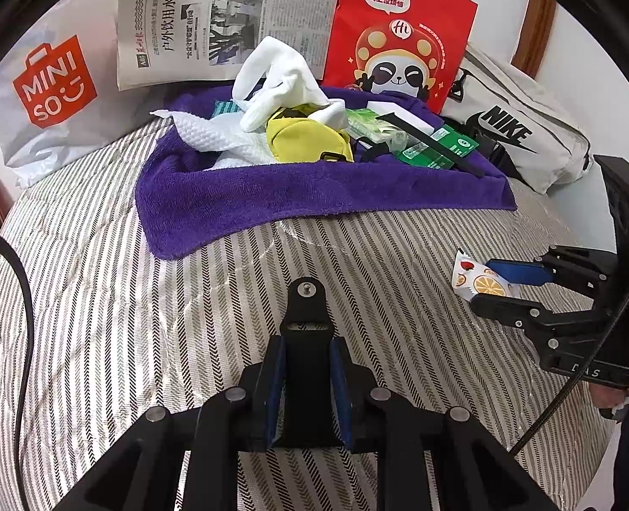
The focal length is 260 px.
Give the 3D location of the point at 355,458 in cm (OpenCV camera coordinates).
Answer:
(2.0, 9.2, 9.2)

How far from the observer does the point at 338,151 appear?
17.5cm

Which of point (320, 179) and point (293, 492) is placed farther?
point (320, 179)

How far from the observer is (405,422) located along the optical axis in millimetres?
61

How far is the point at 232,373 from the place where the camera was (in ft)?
0.37

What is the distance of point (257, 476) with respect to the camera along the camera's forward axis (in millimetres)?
81

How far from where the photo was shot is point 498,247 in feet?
0.69

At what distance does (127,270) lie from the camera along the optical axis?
0.14 metres

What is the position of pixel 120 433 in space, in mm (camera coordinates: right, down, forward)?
(-94, 83, 77)

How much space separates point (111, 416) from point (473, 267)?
0.837 feet

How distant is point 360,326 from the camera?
0.455ft

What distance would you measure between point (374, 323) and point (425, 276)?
5.7 cm

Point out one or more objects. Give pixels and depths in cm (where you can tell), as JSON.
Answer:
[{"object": "white cloth", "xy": [280, 75], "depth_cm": 18.2}, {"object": "purple towel", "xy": [267, 194], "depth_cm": 15.8}, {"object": "red panda bag", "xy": [400, 41]}, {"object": "Miniso bag", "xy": [50, 93]}, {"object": "striped bedcover", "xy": [139, 323], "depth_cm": 11.7}, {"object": "newspaper", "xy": [225, 20]}]

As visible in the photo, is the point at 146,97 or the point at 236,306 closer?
the point at 236,306

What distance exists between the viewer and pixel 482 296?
15.0cm

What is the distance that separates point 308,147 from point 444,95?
36.8 cm

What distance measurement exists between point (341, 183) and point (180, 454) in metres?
0.17

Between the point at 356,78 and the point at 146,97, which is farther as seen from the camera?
the point at 356,78
